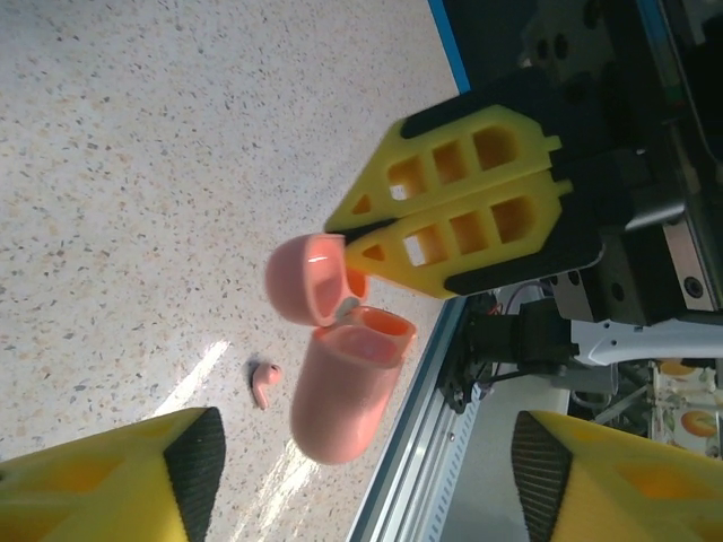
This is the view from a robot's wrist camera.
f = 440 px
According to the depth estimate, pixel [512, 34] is 23.9 inches from the camera.
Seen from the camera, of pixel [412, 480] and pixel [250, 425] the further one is pixel [412, 480].
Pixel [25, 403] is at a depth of 7.8 inches.
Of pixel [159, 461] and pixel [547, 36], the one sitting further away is pixel [547, 36].
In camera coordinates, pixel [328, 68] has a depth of 15.3 inches.
